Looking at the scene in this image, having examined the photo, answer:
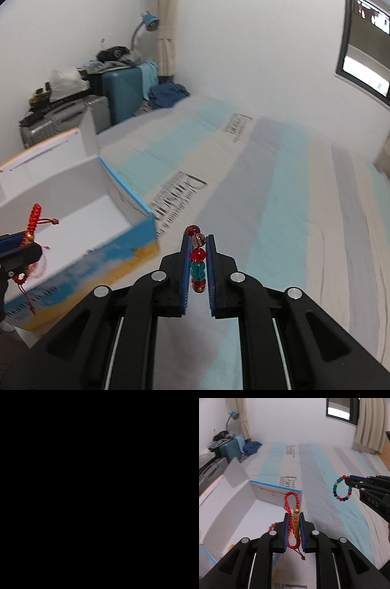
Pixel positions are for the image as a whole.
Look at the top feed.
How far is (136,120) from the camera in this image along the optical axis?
0.822m

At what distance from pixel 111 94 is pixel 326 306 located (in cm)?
113.4

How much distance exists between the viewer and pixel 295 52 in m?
0.651

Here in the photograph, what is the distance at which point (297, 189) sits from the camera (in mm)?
556

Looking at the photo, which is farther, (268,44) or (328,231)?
(268,44)

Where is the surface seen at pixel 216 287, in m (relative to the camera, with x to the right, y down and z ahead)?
(0.009, 0.041, 0.075)

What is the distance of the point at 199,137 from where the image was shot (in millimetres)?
738

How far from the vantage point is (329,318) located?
0.146 feet

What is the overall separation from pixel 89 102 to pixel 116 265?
2.514 feet

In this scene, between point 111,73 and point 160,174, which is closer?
point 160,174

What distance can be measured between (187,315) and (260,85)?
1080mm

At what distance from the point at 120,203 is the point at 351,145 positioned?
120.8 cm

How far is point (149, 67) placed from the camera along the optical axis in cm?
86.3

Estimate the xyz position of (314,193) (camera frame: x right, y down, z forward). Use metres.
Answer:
(0.418, -0.006, 0.552)

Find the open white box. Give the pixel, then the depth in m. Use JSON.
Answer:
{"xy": [54, 206], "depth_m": 0.341}

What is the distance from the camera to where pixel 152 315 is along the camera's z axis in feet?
0.196

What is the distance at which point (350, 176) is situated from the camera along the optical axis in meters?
0.651
